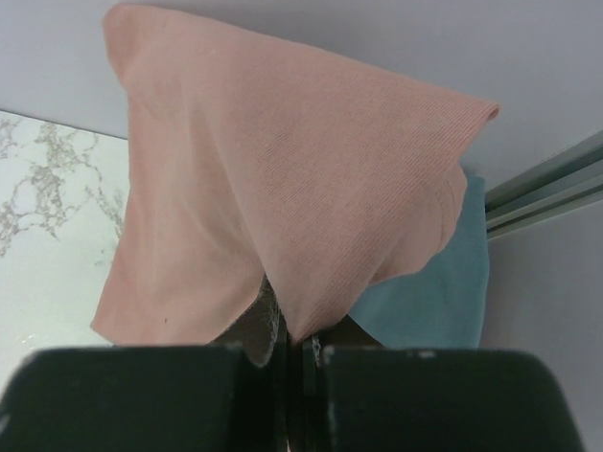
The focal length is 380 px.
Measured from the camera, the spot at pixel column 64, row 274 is 0.33 m away.
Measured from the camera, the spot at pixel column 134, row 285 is 0.25 m away.
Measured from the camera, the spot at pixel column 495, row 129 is 0.25 m away.
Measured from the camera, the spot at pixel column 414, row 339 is 0.27 m away.
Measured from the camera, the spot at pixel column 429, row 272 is 0.27 m away.
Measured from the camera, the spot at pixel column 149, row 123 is 0.22 m away.
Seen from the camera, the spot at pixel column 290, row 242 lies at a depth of 0.10 m.
